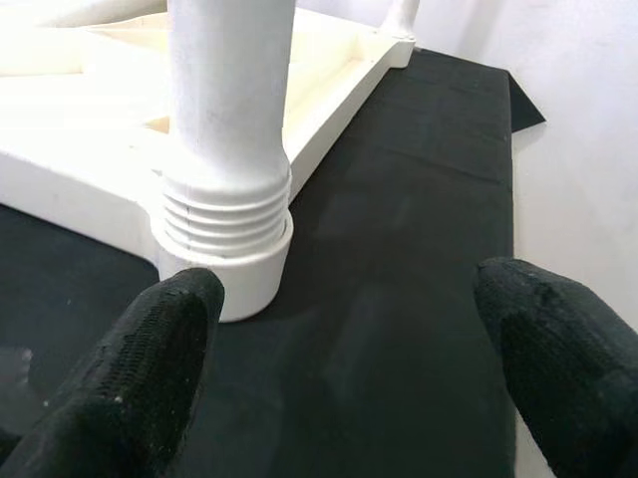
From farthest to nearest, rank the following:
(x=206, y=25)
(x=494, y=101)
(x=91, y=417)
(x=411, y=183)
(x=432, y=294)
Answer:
(x=494, y=101)
(x=411, y=183)
(x=432, y=294)
(x=206, y=25)
(x=91, y=417)

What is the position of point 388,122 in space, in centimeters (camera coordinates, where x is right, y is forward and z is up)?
(6.7, 41.6, 11.7)

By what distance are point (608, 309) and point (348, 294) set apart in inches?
6.18

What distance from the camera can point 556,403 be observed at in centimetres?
6.8

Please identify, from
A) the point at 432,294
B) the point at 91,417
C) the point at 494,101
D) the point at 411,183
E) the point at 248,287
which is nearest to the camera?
the point at 91,417

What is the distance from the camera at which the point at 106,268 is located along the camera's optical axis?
204 millimetres

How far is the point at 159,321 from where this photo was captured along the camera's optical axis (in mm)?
71

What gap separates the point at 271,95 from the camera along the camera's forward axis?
138 millimetres

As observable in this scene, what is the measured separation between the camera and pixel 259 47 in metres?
0.124

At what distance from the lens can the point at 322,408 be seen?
167 mm

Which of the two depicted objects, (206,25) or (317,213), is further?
(317,213)

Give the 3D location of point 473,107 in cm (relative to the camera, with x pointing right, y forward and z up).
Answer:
(18.2, 49.2, 15.9)

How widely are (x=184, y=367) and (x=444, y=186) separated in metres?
0.294

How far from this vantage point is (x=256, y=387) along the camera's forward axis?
0.556ft

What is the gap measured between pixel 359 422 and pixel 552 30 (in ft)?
1.898

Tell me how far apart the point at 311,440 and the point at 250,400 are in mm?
29

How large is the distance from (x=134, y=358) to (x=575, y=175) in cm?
68.0

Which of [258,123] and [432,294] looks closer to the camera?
[258,123]

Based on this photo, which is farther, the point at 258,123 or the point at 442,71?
the point at 442,71

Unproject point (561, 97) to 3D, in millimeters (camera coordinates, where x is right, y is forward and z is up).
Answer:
(330, 557, 194)

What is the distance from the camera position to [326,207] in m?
0.282

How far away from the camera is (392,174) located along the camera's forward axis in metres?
0.336
